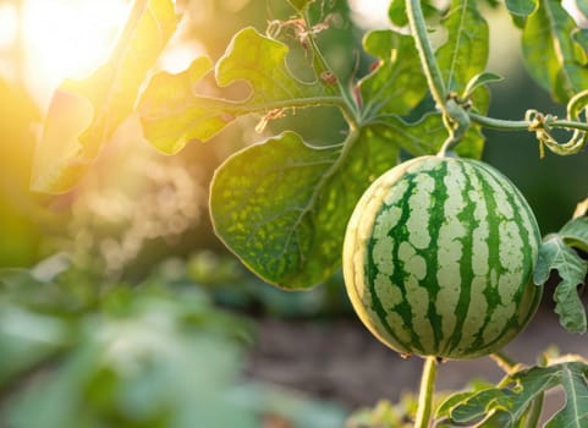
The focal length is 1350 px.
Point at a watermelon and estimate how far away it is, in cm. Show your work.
Position in the image: (441, 259)
Endpoints: (415, 159), (471, 357)
Apparent size = sqrt((471 - 415)^2 + (357 - 159)^2) = 206 px
Physical size: about 12.6 cm
Depth = focal length * physical size / apparent size = 1350 * 12.6 / 206 = 82.6 cm
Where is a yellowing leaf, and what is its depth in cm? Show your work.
Position in the image: (209, 113)
Endpoints: (141, 120), (334, 86)
Apparent size = sqrt((334 - 141)^2 + (120 - 86)^2) = 196 px
Physical size: about 12.9 cm
Depth = focal length * physical size / apparent size = 1350 * 12.9 / 196 = 88.9 cm
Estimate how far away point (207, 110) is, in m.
0.896
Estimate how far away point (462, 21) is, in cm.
96.3
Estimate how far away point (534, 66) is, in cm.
105.1
